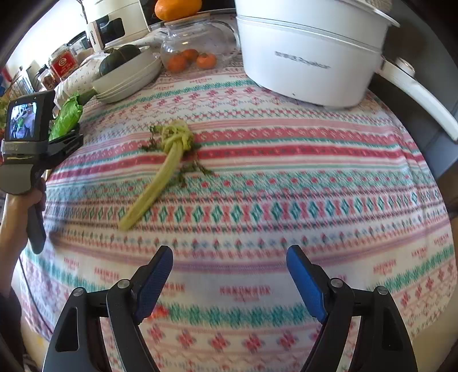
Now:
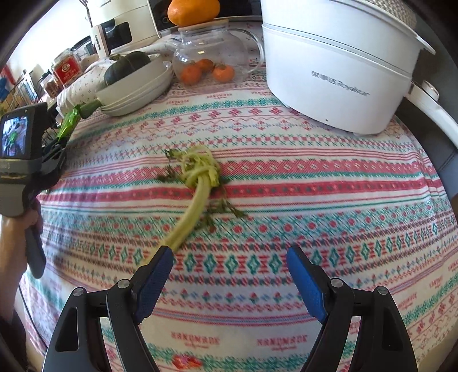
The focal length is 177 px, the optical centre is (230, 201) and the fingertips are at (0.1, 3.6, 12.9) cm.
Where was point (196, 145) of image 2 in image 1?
[176, 121]
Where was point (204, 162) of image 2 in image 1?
[179, 132]
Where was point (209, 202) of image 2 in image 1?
[182, 164]
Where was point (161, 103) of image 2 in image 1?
[150, 89]
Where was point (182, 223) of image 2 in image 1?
[155, 181]
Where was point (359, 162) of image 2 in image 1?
[327, 131]
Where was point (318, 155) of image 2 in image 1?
[284, 125]
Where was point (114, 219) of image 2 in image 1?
[104, 185]
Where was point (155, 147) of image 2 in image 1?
[142, 125]
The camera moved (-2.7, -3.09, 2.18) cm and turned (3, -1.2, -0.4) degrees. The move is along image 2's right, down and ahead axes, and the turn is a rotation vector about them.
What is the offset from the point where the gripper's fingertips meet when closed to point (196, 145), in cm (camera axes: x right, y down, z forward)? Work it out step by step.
Match in image 1: (176, 121)
Lens distortion: too large to triangulate
Depth by eye ≈ 18.6 cm
Right of the camera ≈ -3.7 cm
Down from the camera ≈ -6.1 cm
From the fingertips = (right, down, depth) − fingertips = (-3.7, -6.1, 18.6) − (0.1, 3.6, 12.9) = (-3.8, -9.7, 5.7) cm
Is that point where the fingertips would close? no
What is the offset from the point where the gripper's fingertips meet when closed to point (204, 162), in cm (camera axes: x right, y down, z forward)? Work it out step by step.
Match in image 1: (179, 132)
Lens distortion: too large to triangulate
Depth by eye ≈ 16.6 cm
Right of the camera ≈ -2.5 cm
Down from the camera ≈ -3.8 cm
From the fingertips = (right, down, depth) − fingertips = (-2.5, -3.8, 16.6) − (0.1, 3.6, 12.9) = (-2.6, -7.4, 3.7) cm
Is that point where the fingertips would close? no
